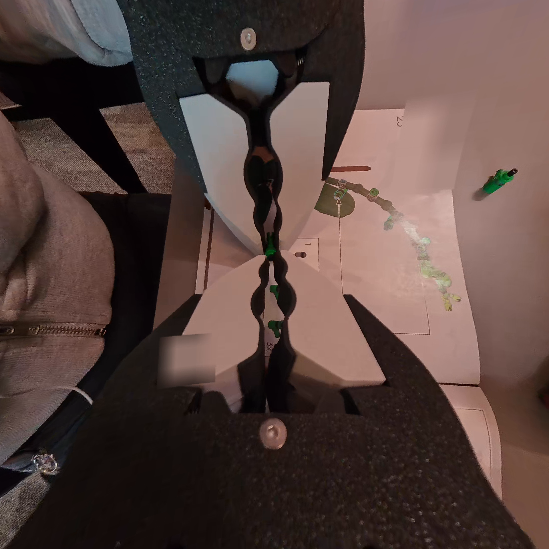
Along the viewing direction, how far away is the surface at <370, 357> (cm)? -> I'd estimate 7.0 centimetres.
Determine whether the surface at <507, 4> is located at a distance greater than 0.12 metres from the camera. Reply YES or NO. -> YES.
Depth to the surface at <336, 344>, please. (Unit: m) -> The surface at <336, 344> sits about 0.074 metres away.
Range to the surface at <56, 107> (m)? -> 0.234 metres or so.
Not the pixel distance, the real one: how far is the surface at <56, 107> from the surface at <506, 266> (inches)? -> 16.3 inches
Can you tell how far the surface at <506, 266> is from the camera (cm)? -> It's roughly 14.9 centimetres from the lens.
